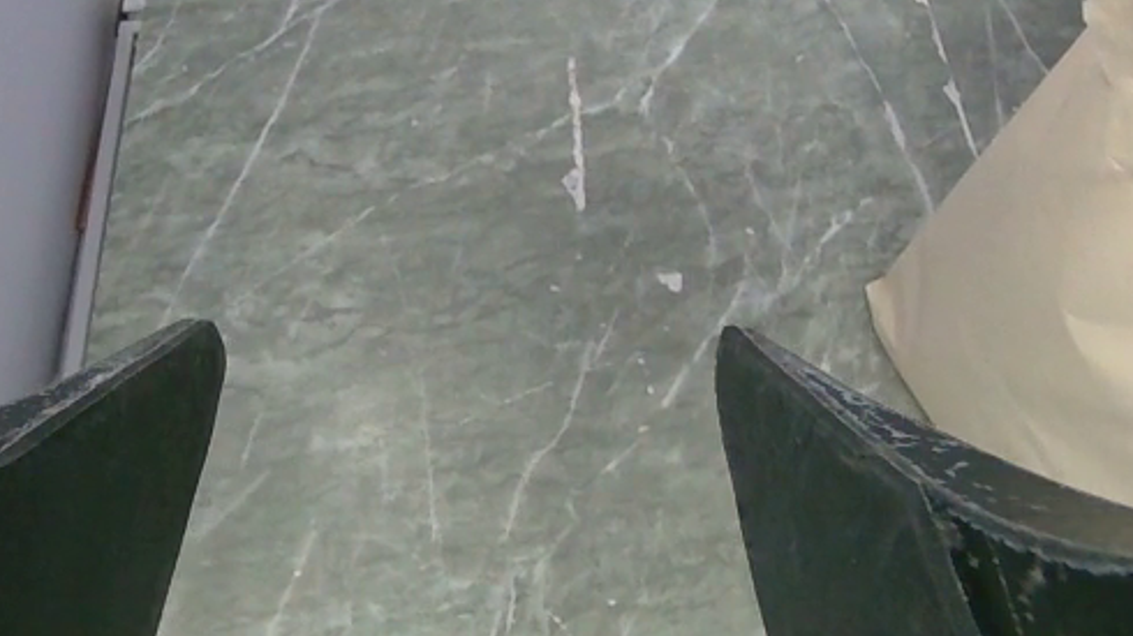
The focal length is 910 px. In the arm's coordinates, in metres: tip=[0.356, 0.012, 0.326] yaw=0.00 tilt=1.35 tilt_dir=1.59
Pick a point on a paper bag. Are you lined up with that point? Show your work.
Paper bag: pixel (1062, 313)
Where the gripper would land if it went straight down: (558, 587)
Offset right in the image ~ 0.161 m
Offset up in the image ~ 0.058 m
Image right, in the arm's axes = (cos(yaw), sin(yaw)) = (cos(0.00), sin(0.00)) = (1.000, 0.000)
Image up, in the arm's axes = (-sin(yaw), cos(yaw)) = (0.000, 1.000)
Move = offset right * image right + offset up * image up = 0.161 * (1.000, 0.000) + 0.058 * (0.000, 1.000) = (0.161, 0.058) m
Target = tip + move = (0.356, 0.012) + (0.161, 0.058) = (0.517, 0.070) m
Distance to move = sqrt(0.161**2 + 0.058**2) = 0.171 m
Lined up (within 0.02 m)? 0.171 >= 0.02, so no
